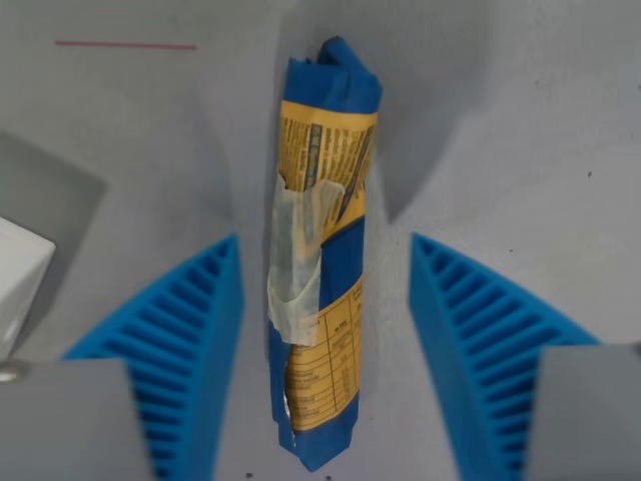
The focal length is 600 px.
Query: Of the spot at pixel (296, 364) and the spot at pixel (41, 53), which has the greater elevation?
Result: The spot at pixel (296, 364)
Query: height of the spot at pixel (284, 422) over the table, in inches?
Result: Around 1.3 inches
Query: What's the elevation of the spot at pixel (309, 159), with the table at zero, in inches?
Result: Around 1.4 inches
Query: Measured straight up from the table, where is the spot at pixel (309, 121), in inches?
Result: Around 1.3 inches
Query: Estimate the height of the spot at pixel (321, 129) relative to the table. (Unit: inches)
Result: Around 1.4 inches
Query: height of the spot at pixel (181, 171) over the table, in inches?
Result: Around 0.0 inches
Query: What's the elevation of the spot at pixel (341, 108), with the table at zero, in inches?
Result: Around 1.4 inches
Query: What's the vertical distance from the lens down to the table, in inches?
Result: Around 8.1 inches
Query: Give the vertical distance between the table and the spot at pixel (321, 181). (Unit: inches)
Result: Around 1.3 inches
